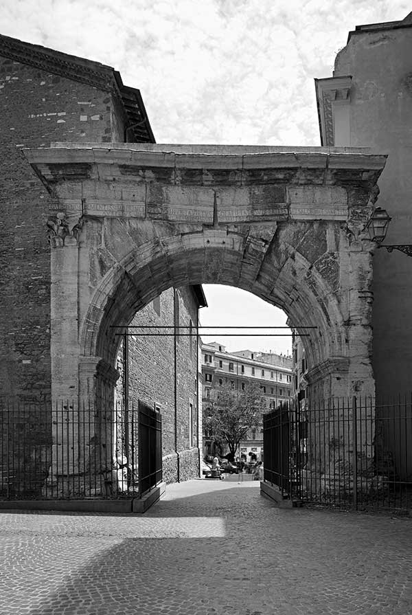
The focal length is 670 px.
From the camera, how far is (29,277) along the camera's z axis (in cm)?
1492

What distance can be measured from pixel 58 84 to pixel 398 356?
32.4ft

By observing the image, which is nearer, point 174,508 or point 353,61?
point 174,508

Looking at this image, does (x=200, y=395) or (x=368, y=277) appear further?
(x=200, y=395)

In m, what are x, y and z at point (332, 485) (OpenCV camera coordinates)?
(2.10, 2.96, 11.11)

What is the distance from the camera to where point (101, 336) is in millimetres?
11883

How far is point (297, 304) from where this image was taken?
13016 mm

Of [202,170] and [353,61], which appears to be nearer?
[202,170]

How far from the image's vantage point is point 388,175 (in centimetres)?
1495

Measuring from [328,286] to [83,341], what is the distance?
175 inches

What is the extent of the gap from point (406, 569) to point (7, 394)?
34.4ft

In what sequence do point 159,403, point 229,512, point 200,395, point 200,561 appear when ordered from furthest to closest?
point 200,395 > point 159,403 > point 229,512 > point 200,561

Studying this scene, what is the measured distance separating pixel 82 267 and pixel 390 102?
833 centimetres

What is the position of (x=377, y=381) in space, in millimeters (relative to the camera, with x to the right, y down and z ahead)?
(3634, 1573, 14172)

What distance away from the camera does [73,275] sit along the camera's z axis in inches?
462

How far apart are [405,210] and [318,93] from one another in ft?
12.5

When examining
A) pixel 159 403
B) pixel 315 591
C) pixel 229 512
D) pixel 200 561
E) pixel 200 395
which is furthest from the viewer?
pixel 200 395

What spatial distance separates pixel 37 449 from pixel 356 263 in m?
7.64

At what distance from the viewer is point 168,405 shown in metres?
22.9

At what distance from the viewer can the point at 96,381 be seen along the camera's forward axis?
37.9 ft

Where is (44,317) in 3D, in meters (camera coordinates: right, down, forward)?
(-3.55, 0.21, 14.71)

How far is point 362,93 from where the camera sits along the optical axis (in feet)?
51.1

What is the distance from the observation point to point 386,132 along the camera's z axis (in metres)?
15.2
